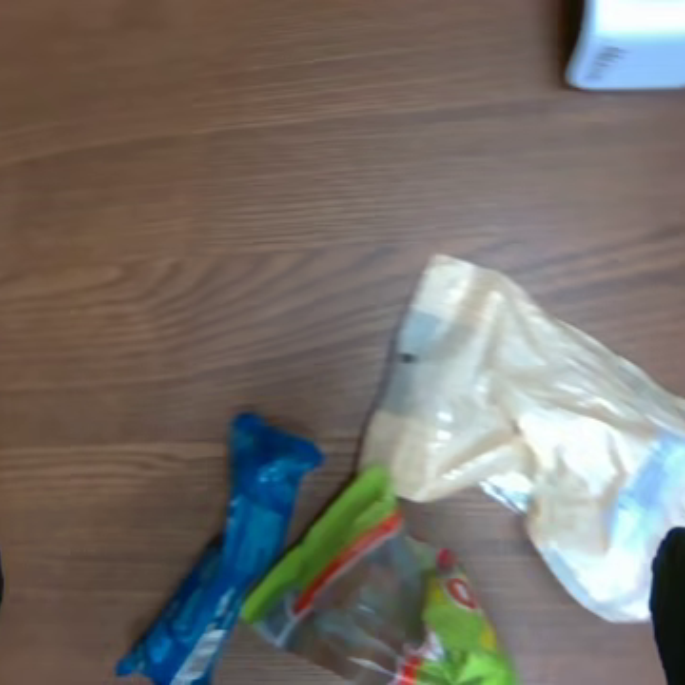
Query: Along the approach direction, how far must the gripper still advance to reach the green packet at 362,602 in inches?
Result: Approximately 6.6 in
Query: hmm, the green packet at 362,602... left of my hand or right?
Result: Right
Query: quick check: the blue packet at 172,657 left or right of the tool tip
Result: Left
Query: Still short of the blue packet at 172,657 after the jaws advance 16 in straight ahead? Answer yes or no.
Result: No
